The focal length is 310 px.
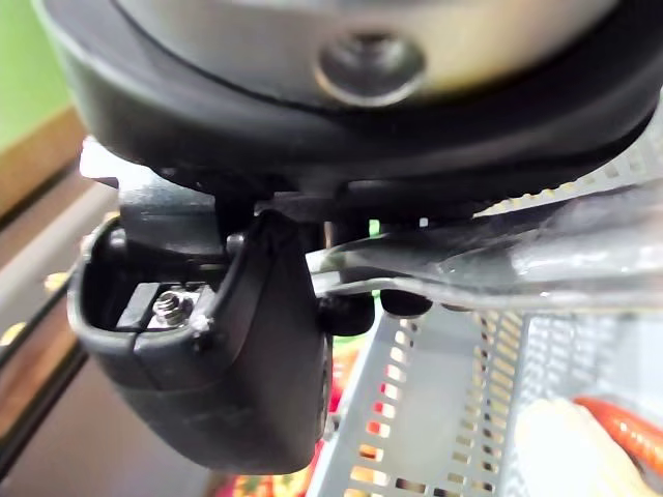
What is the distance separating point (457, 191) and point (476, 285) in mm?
23

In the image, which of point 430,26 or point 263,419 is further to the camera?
point 263,419

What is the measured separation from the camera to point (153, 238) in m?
0.064

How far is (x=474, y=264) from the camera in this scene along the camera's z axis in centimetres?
7.2

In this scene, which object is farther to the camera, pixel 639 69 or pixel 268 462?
pixel 268 462

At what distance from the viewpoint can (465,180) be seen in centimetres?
6.0

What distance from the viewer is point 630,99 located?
4.9 cm

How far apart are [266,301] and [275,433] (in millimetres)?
32

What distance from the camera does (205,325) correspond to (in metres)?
0.052

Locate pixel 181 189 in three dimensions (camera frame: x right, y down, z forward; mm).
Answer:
(-31, -13, 63)

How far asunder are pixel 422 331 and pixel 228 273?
0.731 ft

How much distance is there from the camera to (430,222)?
0.080 m

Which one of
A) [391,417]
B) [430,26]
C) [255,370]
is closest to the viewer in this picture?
[430,26]

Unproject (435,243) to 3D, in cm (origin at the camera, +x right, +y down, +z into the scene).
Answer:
(2.5, -0.2, 7.9)

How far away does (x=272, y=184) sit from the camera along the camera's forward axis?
0.206ft

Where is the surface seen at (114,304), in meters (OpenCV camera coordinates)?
(-0.044, 0.010, 0.062)

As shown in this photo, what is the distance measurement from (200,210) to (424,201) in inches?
1.81

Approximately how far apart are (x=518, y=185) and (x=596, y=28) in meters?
0.027

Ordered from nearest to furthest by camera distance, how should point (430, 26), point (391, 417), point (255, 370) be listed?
point (430, 26)
point (255, 370)
point (391, 417)

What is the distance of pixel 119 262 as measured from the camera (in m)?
0.065

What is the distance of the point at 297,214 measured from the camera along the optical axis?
0.267ft

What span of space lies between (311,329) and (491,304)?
46mm
